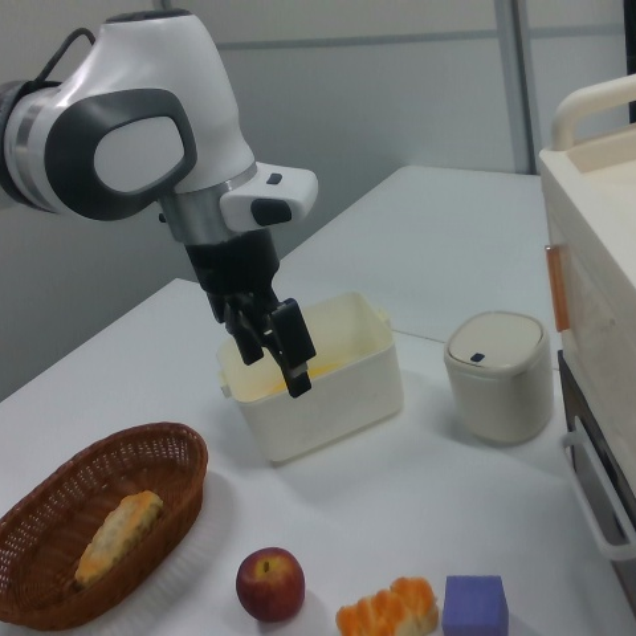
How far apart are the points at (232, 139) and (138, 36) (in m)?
0.106
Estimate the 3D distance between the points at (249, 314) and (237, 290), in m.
0.034
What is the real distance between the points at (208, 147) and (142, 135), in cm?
7.0
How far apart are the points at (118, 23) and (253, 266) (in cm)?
21.8
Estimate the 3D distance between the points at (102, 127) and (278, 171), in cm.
16.9
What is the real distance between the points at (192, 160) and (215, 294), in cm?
13.1
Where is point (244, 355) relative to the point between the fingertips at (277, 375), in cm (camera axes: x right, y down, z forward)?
-3.6, -1.9, 2.2
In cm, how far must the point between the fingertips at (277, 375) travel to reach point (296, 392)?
5.1
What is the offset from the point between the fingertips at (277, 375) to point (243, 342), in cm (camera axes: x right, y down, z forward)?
-3.7, -3.2, 1.6
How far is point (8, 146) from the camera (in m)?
0.592
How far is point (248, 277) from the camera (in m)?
0.697
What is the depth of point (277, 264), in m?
0.721
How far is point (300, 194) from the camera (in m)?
0.657
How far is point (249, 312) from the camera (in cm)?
72.7
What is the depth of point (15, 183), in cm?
60.6
